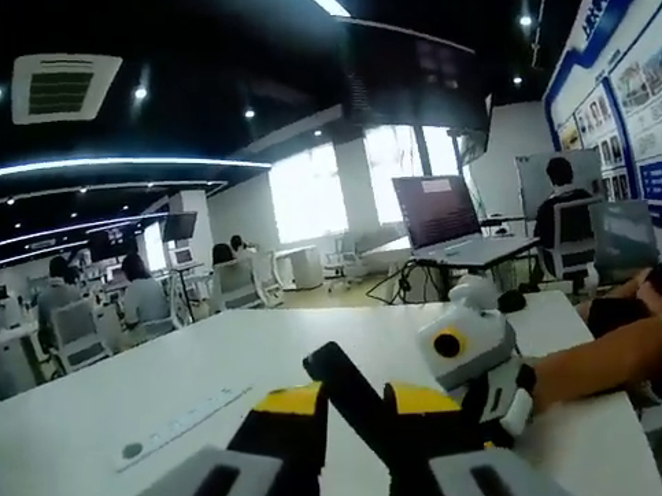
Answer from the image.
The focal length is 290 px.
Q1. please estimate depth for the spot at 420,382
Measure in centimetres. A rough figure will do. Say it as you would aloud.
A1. Thirty-eight centimetres

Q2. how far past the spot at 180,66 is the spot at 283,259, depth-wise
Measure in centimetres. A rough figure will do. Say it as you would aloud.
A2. Two hundred fifty-six centimetres

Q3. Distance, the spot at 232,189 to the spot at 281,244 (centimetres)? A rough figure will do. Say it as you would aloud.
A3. One hundred seventy-nine centimetres

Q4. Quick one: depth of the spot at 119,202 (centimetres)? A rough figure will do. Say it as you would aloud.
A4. Five hundred eight centimetres

